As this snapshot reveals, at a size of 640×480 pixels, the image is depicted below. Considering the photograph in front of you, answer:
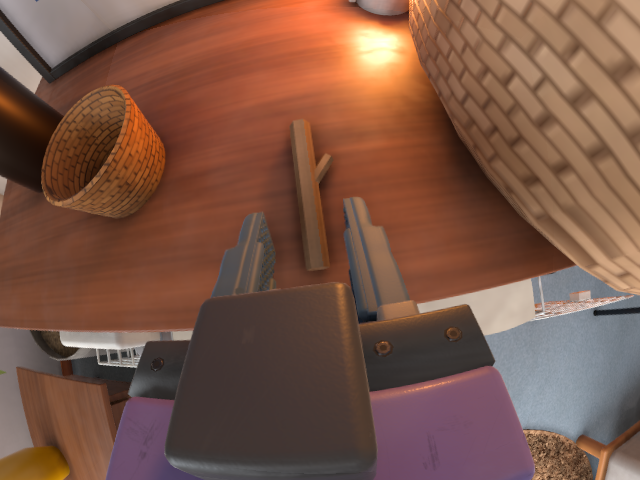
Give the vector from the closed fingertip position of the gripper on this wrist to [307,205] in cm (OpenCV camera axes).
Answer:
(-0.1, -1.4, 1.8)

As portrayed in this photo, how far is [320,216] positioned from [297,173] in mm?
32

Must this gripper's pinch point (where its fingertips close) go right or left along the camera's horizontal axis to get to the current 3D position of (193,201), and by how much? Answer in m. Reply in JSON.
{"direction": "left", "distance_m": 0.083}

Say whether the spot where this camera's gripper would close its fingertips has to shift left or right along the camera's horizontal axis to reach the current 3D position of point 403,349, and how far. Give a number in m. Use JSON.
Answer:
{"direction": "right", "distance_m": 0.026}

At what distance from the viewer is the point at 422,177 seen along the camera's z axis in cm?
18.8

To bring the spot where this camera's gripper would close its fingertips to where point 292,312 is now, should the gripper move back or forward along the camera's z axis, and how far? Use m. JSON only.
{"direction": "back", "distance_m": 0.107}

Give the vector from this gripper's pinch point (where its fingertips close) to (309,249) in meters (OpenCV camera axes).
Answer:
(0.001, 0.012, 0.013)

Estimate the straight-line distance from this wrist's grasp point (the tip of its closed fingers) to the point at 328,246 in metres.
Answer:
0.030

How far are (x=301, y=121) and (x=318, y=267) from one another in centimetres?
9.8

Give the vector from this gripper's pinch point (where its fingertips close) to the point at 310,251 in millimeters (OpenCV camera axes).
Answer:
(1, 13, 12)

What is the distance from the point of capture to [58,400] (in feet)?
1.608

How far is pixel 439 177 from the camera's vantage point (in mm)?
187

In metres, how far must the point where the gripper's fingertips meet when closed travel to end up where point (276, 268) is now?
0.041

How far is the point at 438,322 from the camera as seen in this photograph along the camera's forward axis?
0.226 ft

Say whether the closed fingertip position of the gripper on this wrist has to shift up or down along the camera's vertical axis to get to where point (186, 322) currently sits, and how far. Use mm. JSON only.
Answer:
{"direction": "down", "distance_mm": 62}

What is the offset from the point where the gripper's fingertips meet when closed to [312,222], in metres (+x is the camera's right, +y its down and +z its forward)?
(0.002, -0.003, 0.016)

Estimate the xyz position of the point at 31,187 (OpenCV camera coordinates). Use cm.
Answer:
(-30.2, -5.5, 20.3)

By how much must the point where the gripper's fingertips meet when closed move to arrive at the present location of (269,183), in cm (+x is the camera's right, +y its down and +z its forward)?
(-2.7, -3.1, 3.7)

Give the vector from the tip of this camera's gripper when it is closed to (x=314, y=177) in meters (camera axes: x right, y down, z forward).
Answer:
(0.003, -0.032, 0.025)
